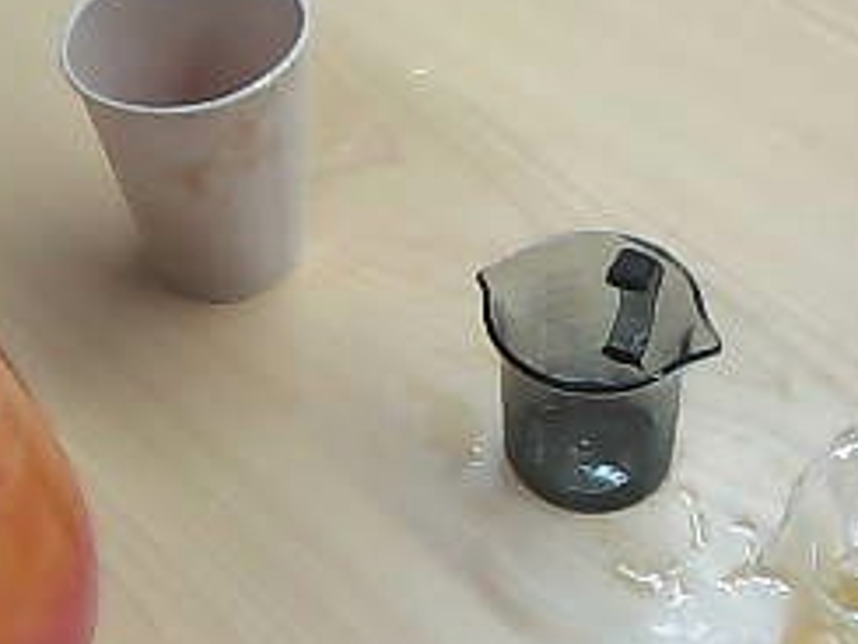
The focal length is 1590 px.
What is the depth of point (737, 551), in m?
0.445
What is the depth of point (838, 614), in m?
0.428
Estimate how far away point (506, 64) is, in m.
0.597
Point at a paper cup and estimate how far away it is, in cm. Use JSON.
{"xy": [180, 54], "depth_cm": 51.3}
